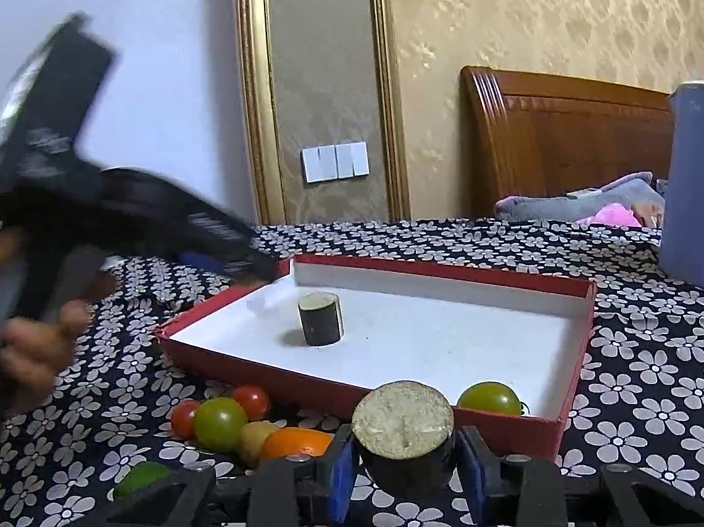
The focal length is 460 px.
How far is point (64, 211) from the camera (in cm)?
14.2
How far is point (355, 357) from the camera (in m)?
0.350
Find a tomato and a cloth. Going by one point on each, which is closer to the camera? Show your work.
Tomato: at (489, 398), depth ~ 24.1 cm
Cloth: at (690, 372), depth ~ 28.5 cm
Comparison: 24.1 < 28.5
Closer: tomato
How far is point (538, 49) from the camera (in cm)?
129.6
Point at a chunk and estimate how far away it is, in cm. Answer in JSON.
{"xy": [404, 434], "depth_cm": 12.4}
